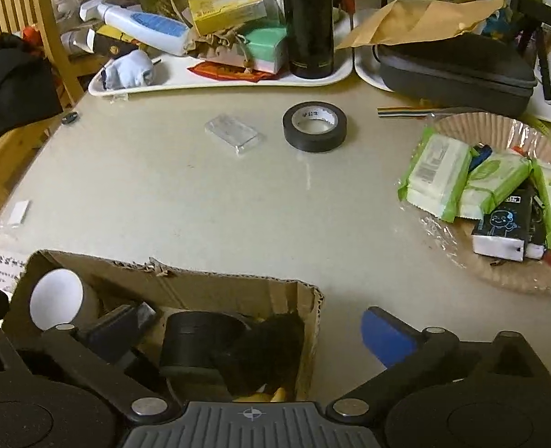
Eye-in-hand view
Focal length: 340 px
### how far apart the point at (x=413, y=167) and the point at (x=19, y=237)
A) 68.9 centimeters B) 29.4 centimeters C) 105.6 centimeters D) 45.0 centimeters
D

### which is deeper the point at (x=438, y=229) or the point at (x=182, y=54)
A) the point at (x=438, y=229) B) the point at (x=182, y=54)
B

### The point at (x=89, y=372) is how far from the camera?
A) 3.1 centimeters B) 6.2 centimeters
B

